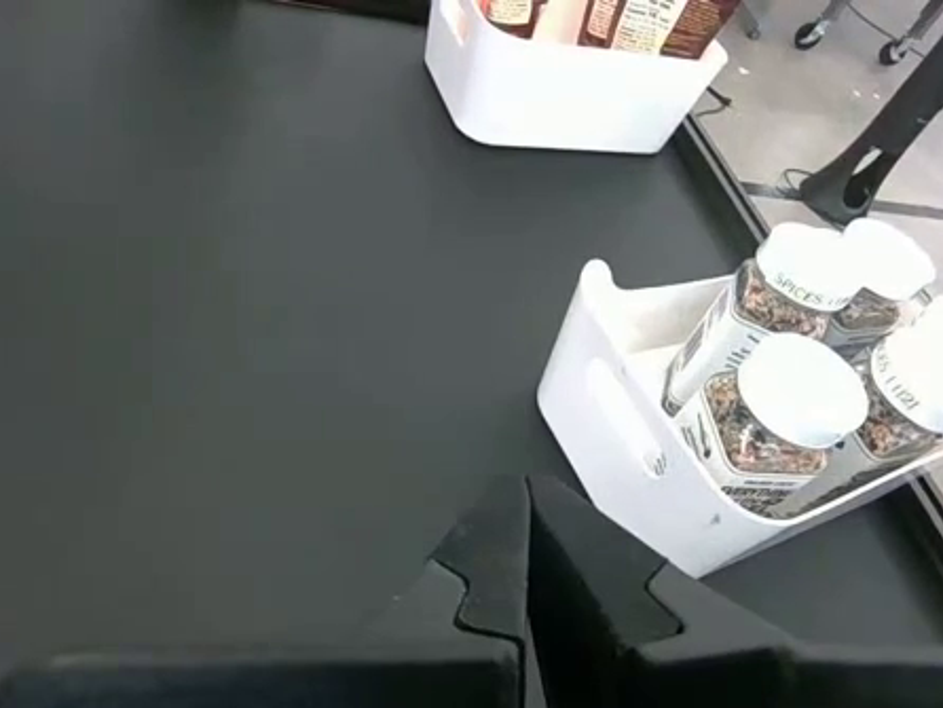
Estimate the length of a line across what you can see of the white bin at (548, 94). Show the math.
True size ≈ 20.6 cm
Edge pixels: (429, 68), (709, 84)
Size in the image = √((709 − 429)² + (84 − 68)²) = 280 px
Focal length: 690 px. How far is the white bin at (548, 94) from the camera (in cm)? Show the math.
Distance = focal length × true size / size in the image = 690 × 20.6 / 280 = 50.8 cm
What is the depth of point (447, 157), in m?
0.467
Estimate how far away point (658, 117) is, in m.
0.513
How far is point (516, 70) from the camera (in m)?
0.443
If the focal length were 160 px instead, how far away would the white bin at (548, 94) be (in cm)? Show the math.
Distance = focal length × true size / size in the image = 160 × 20.6 / 280 = 11.8 cm
